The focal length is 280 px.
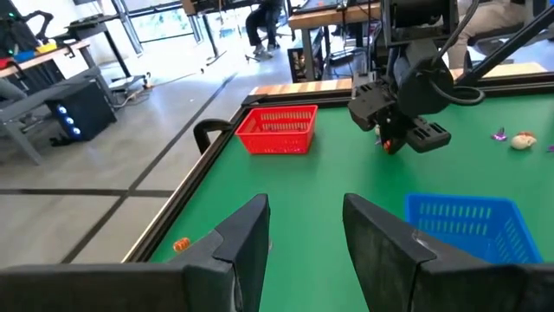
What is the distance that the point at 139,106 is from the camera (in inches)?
129.79

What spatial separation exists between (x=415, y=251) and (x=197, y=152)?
2.215 meters

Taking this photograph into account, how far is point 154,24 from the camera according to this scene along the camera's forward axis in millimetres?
4069

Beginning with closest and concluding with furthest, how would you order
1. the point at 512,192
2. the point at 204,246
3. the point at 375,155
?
the point at 204,246, the point at 512,192, the point at 375,155

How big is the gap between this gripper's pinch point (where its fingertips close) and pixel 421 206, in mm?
293

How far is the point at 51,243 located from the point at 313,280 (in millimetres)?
1904

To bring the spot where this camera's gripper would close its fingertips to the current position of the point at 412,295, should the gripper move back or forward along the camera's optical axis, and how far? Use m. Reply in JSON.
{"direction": "back", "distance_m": 0.050}

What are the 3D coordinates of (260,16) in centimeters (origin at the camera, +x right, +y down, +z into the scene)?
(-24.1, -176.1, 347.5)

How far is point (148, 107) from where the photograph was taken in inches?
125.21

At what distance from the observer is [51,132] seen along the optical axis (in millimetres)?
2875

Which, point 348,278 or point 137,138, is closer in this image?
point 348,278

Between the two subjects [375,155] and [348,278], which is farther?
[375,155]

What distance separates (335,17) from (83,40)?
2.661 meters

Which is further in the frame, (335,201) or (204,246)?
(335,201)

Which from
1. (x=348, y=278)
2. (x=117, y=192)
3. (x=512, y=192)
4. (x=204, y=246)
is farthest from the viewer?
(x=117, y=192)

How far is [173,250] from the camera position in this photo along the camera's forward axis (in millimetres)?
419

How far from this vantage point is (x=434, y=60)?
316 mm

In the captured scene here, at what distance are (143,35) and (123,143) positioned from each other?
2.441 metres

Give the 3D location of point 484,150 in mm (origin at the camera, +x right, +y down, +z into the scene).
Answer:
(351, -14, 474)

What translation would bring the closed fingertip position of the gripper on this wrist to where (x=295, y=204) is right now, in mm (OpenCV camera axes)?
(16, 55, 344)

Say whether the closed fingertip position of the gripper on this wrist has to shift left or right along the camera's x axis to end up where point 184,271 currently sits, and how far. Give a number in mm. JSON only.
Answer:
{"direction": "left", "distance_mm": 23}

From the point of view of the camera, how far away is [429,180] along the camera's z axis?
1.445ft

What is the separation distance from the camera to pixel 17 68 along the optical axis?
88.93 inches

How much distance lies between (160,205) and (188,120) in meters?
1.167

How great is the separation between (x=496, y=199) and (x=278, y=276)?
10.64 inches

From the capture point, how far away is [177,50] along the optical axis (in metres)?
4.349

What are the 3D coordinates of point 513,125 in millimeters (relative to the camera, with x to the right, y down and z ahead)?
(434, -61, 513)
